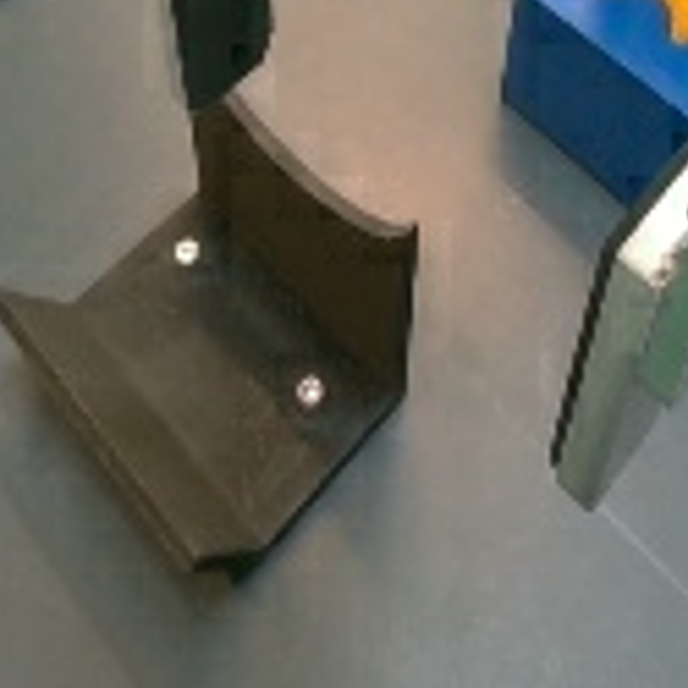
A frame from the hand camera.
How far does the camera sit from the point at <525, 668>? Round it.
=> The distance between the lens and the point at <525, 668> is 29 cm.
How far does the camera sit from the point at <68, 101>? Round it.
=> The distance between the lens and the point at <68, 101> is 42 cm.
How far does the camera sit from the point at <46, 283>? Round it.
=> The distance between the lens and the point at <46, 283> is 37 cm.
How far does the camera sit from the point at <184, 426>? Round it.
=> The distance between the lens and the point at <184, 426> is 33 cm.
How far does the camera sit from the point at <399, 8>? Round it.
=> The distance between the lens and the point at <399, 8> is 46 cm.
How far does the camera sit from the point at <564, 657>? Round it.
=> The distance between the lens and the point at <564, 657> is 29 cm.
